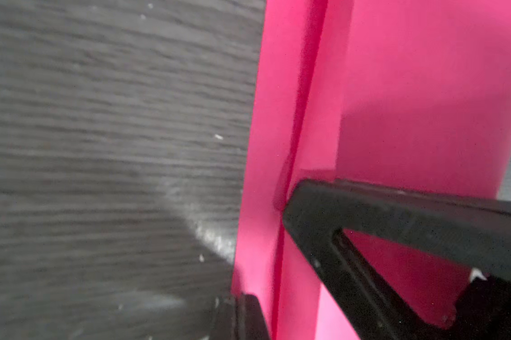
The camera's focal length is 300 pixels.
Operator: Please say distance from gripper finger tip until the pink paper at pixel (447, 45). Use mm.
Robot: 105
